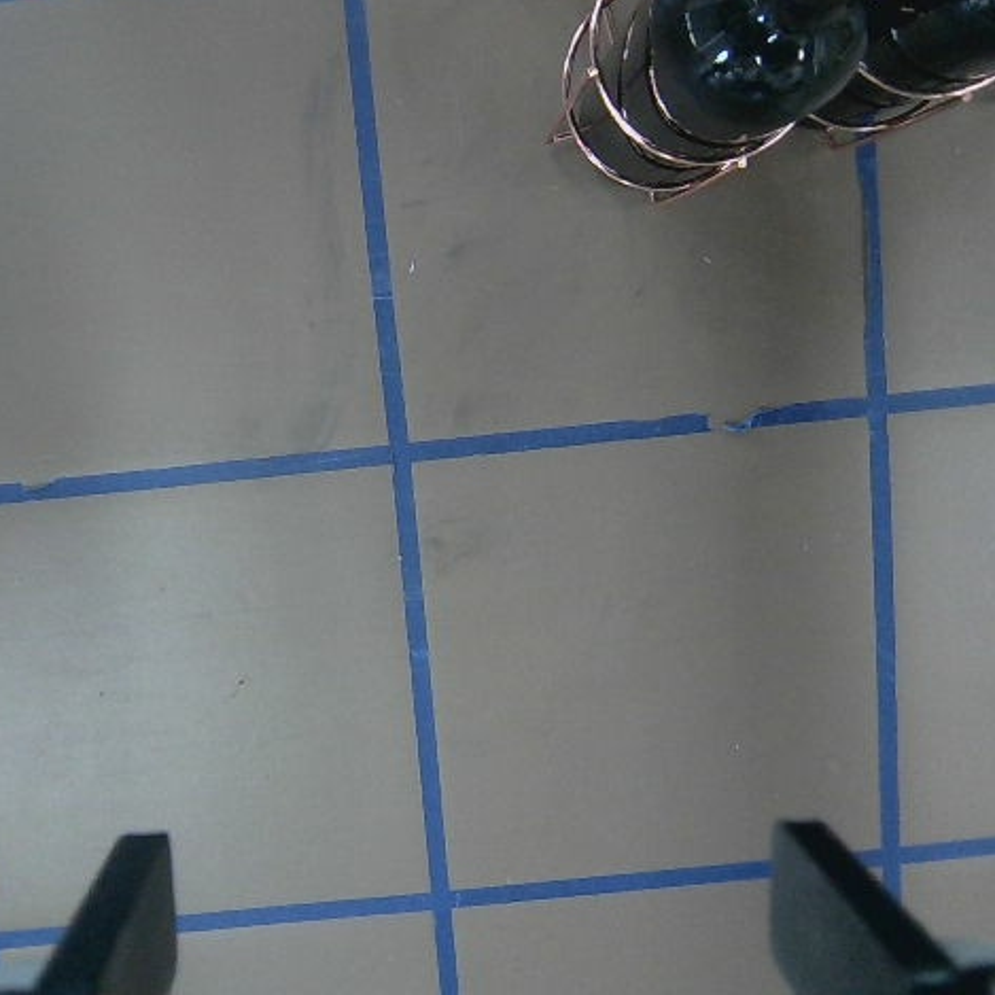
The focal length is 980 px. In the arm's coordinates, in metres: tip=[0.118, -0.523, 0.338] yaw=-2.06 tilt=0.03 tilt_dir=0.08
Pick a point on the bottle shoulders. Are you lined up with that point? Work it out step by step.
Bottle shoulders: at (749, 41)
Where the gripper would land: (428, 554)
Error right in the picture: about 0.099 m
Error up in the picture: about 0.184 m
Picture right, in the arm's axes = (cos(yaw), sin(yaw)) = (cos(-2.06), sin(-2.06)) = (-0.470, -0.883)
Picture up, in the arm's axes = (-sin(yaw), cos(yaw)) = (0.883, -0.470)
Move = error right * picture right + error up * picture up = 0.099 * (-0.470, -0.883) + 0.184 * (0.883, -0.470) = (0.116, -0.174) m
New position = tip + move = (0.118, -0.523) + (0.116, -0.174) = (0.234, -0.697) m
Length of the move = sqrt(0.116^2 + (-0.174)^2) = 0.209 m
Lined up (within 0.02 m)? 0.209 >= 0.02, so no
